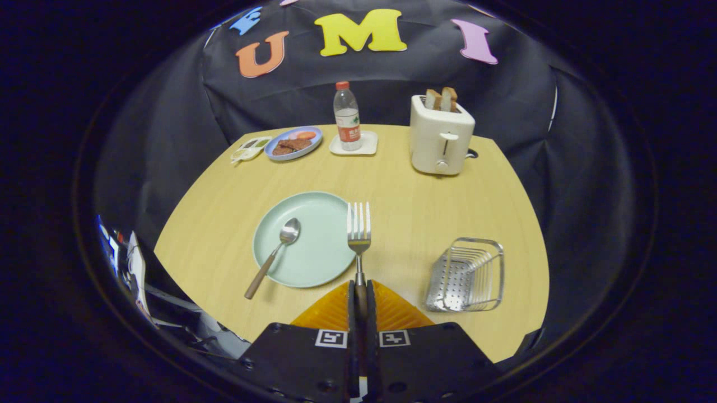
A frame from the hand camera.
(1) Camera distance of the pale green plate? Tell me briefly.
Solution: 10.9 inches, roughly.
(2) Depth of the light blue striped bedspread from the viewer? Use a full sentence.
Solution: This image doesn't seem to have a light blue striped bedspread in it.
(3) Give a pixel on the spoon, and its distance along the optical axis in inches.
Solution: (275,253), 10.7 inches
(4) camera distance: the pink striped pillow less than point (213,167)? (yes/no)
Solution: I don't see a pink striped pillow.
(5) Find the small sauce dish. Give the pixel, then the depth in inches.
Solution: (250,149), 21.7 inches
